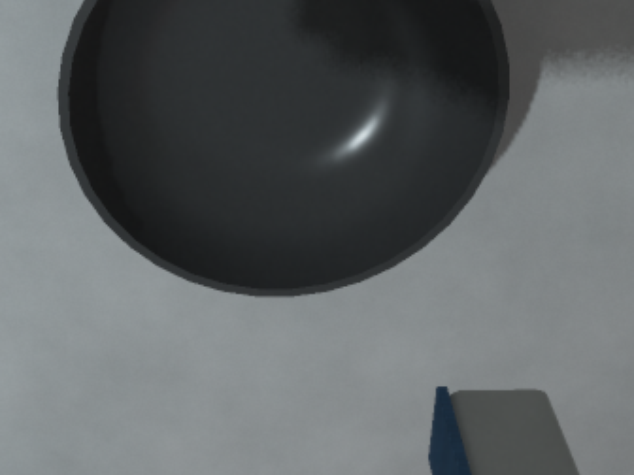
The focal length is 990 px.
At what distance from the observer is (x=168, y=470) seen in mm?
403

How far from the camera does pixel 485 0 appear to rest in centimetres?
27.1

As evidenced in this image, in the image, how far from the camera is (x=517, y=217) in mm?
356

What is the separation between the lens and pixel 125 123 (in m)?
0.304

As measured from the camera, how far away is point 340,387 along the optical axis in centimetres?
38.9

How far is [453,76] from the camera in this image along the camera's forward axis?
0.994 ft

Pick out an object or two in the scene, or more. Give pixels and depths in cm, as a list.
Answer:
- bowl [283,89]: 31.6 cm
